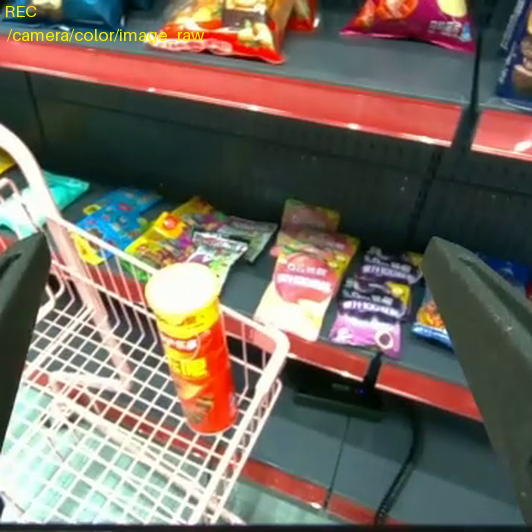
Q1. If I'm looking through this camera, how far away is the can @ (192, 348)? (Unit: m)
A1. 0.46 metres.

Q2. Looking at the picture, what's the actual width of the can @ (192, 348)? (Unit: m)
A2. 0.06 metres.

